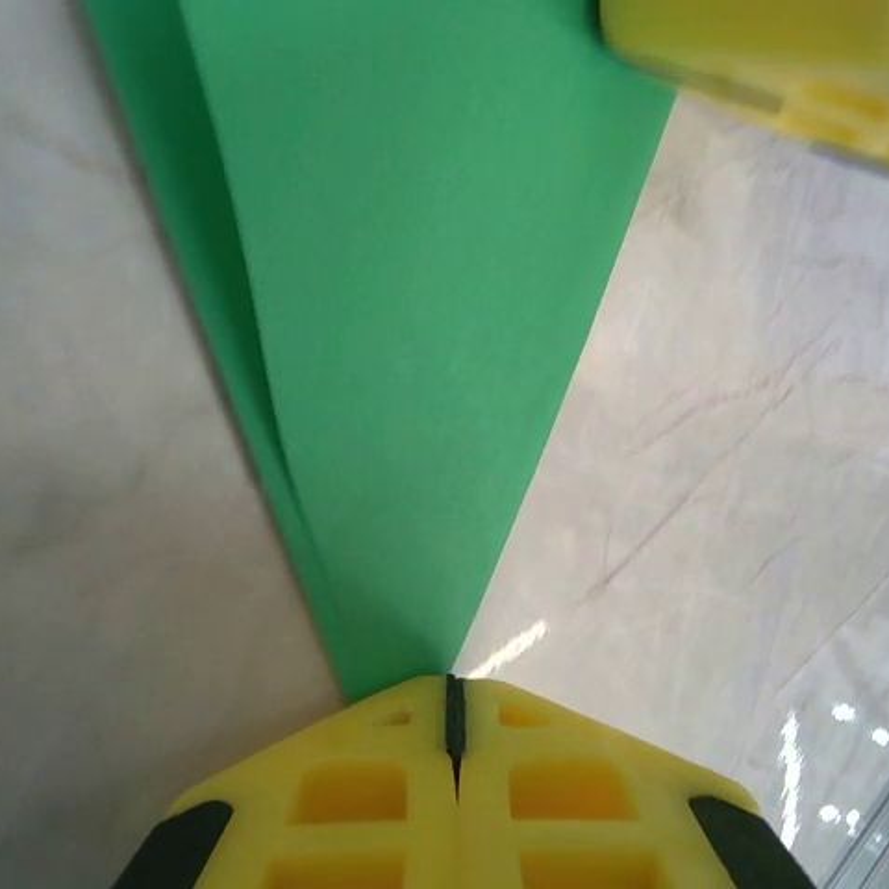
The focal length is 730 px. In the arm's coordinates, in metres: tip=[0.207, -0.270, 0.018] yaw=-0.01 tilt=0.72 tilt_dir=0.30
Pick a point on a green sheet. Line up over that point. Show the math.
Green sheet: pixel (397, 221)
Where the gripper would land: (439, 709)
Error right in the image ≈ -0.008 m
Error up in the image ≈ 0.061 m
Image right, in the arm's axes = (cos(yaw), sin(yaw)) = (cos(-0.01), sin(-0.01)) = (1.000, -0.010)
Image up, in the arm's axes = (-sin(yaw), cos(yaw)) = (0.010, 1.000)
Move = error right × image right + error up × image up = -0.008 × (1.000, -0.010) + 0.061 × (0.010, 1.000) = (-0.007, 0.061) m
Target = tip + move = (0.207, -0.270) + (-0.007, 0.061) = (0.200, -0.209) m
Length of the move = √((-0.007)² + 0.061²) = 0.061 m
Lined up before moving (within 0.02 m)? 0.061 ≥ 0.02, so no
